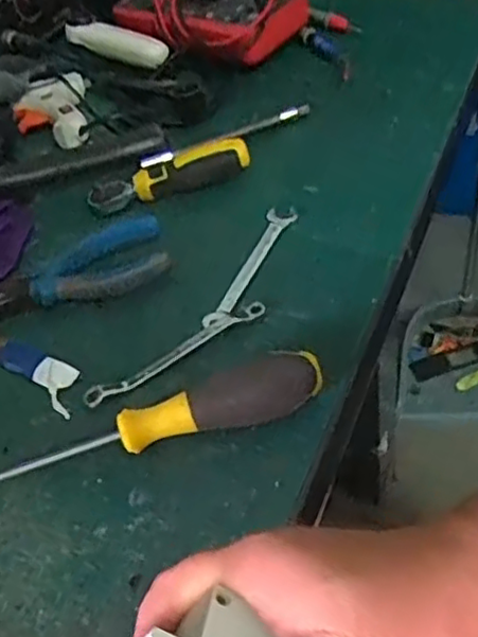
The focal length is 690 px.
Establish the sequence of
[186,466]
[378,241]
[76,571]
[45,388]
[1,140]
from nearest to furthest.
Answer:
[76,571] < [186,466] < [45,388] < [378,241] < [1,140]

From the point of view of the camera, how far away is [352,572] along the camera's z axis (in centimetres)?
21.1

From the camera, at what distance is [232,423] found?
0.37m

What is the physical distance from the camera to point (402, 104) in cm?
57.3

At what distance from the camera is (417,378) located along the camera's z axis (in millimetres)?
1387

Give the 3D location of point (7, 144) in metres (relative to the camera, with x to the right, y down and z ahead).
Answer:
(-0.197, -0.147, 0.600)

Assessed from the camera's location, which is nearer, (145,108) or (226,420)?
(226,420)

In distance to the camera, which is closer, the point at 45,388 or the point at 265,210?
the point at 45,388

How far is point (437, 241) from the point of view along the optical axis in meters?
1.73

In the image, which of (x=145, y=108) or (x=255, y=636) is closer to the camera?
(x=255, y=636)

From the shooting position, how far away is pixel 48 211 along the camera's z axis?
545mm

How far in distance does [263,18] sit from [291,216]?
8.65 inches

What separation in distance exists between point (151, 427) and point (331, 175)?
9.91 inches

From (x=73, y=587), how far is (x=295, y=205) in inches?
11.89

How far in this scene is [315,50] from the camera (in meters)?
0.65

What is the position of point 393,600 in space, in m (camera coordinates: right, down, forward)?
(0.047, 0.086, 0.207)

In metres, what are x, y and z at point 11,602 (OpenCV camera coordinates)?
(-0.113, 0.141, 0.331)

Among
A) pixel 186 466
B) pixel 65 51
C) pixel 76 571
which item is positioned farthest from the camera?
pixel 65 51

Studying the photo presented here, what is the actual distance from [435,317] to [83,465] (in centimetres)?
120.6

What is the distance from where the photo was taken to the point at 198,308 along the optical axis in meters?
0.44

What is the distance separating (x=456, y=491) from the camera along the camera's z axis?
4.196 feet

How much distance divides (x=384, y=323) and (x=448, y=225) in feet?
4.53

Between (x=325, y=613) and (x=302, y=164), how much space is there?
0.39 m
